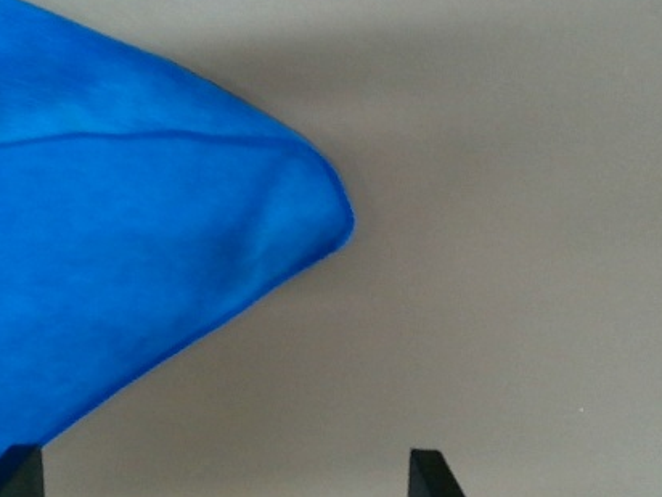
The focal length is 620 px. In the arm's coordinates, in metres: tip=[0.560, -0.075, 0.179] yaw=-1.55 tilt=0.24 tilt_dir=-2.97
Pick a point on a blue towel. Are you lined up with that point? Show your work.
Blue towel: pixel (13, 208)
Spot straight below the gripper: (236, 233)
Error right in the image ≈ -0.114 m
Error up in the image ≈ 0.017 m
Image right, in the arm's axes = (cos(yaw), sin(yaw)) = (cos(-1.55), sin(-1.55)) = (0.021, -1.000)
Image up, in the arm's axes = (-sin(yaw), cos(yaw)) = (1.000, 0.021)
Move = error right · image right + error up · image up = -0.114 · (0.021, -1.000) + 0.017 · (1.000, 0.021) = (0.015, 0.114) m
Target = tip + move = (0.560, -0.075) + (0.015, 0.114) = (0.575, 0.039) m
Distance to move = √(0.015² + 0.114²) = 0.115 m
Lined up (within 0.02 m)? 0.115 ≥ 0.02, so no
